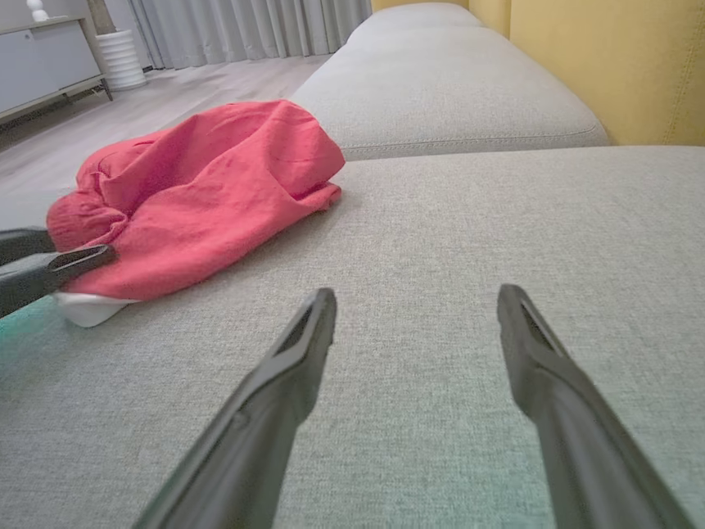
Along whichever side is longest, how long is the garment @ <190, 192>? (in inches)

About 7.6 in

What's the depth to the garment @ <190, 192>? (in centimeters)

About 26.8 cm

